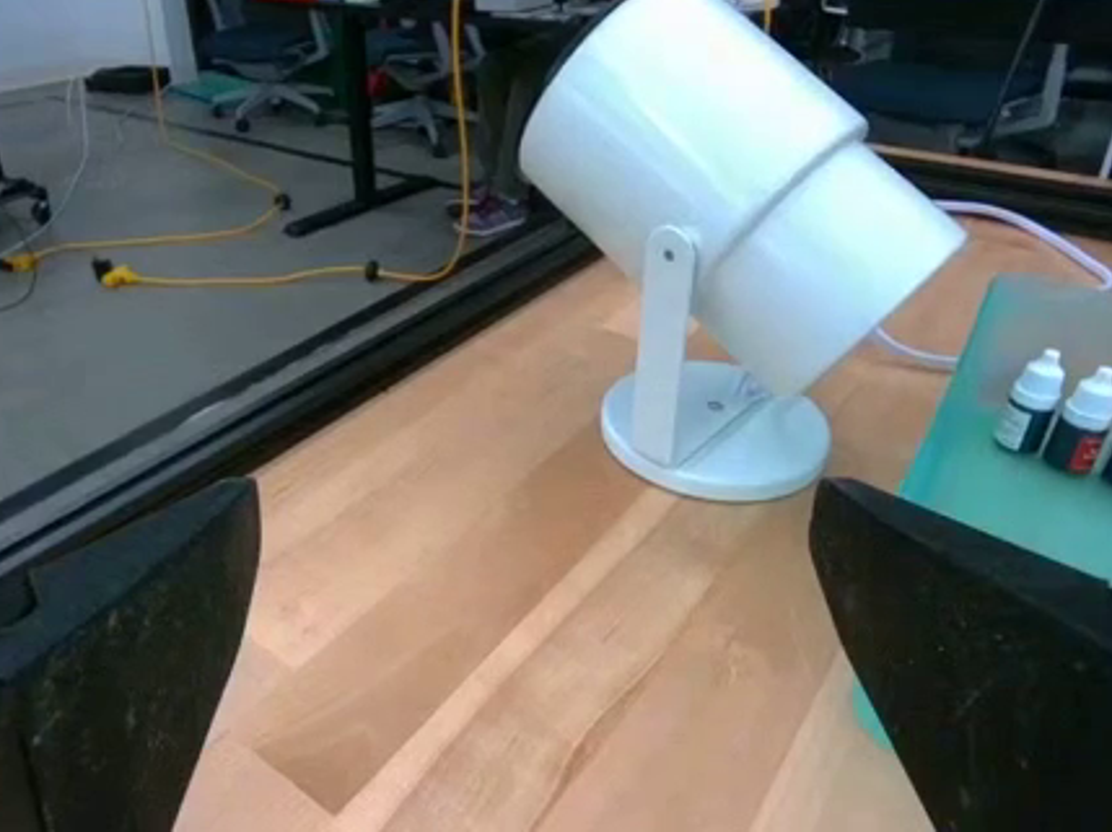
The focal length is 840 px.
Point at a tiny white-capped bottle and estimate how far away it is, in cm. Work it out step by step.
Location: (1038, 390)
Edges: (1013, 448), (1053, 349)
Span in the image = √((1053 - 1013)² + (448 - 349)²) = 107 px
Physical span ≈ 4.8 cm
Depth = focal length × physical span / span in the image = 840 × 4.8 / 107 = 37.7 cm
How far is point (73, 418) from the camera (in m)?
1.670
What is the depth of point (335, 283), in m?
2.223
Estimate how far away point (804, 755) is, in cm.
26.5
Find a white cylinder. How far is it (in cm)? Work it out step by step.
Location: (693, 136)
Edges: (573, 47), (883, 315)
Span in the image = √((883 - 573)² + (315 - 47)²) = 410 px
Physical span ≈ 14.8 cm
Depth = focal length × physical span / span in the image = 840 × 14.8 / 410 = 30.3 cm
